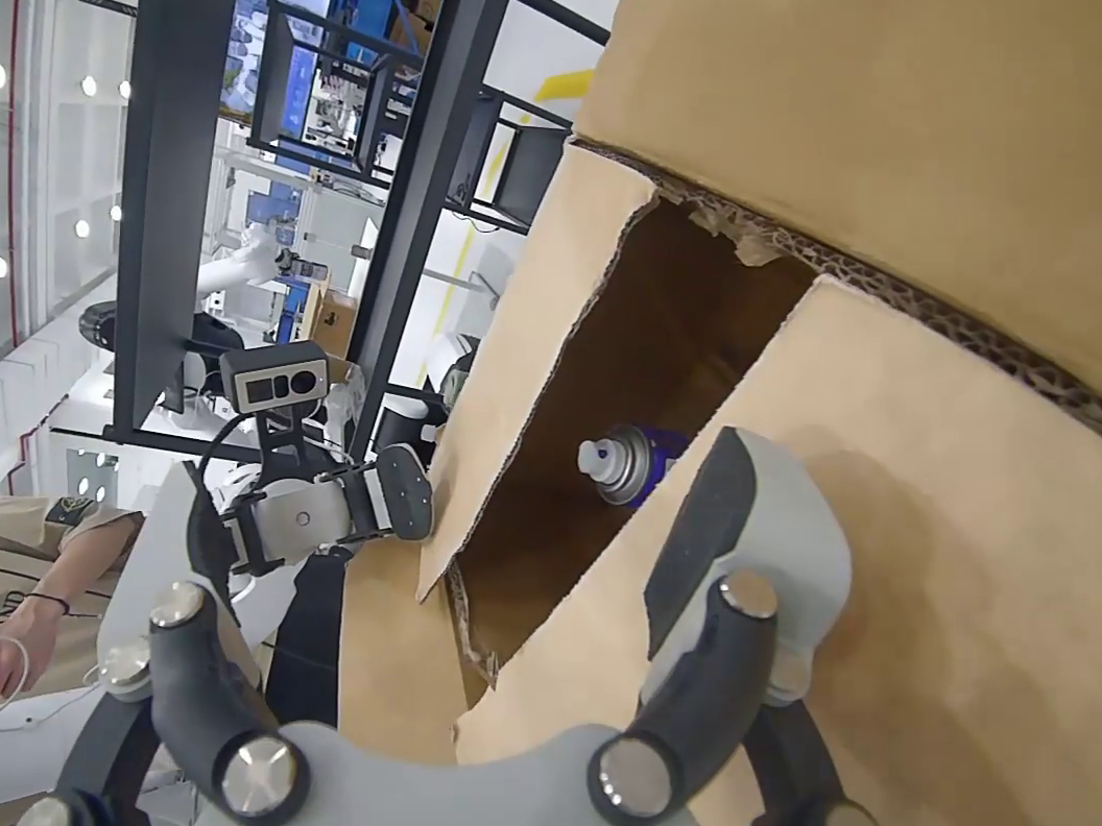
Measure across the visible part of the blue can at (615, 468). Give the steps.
Real size: about 4.1 cm
Endpoints: (597, 490), (649, 428)
Size in the image = sqrt((649 - 597)^2 + (490 - 428)^2) = 81 px
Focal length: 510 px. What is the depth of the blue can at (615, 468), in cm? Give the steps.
Distance from the camera = focal length * real size / size in the image = 510 * 4.1 / 81 = 25.8 cm
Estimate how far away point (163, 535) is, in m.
0.094
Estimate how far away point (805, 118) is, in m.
0.128
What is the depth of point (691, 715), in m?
0.065
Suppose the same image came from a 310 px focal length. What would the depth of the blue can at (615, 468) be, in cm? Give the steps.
Distance from the camera = focal length * real size / size in the image = 310 * 4.1 / 81 = 15.7 cm
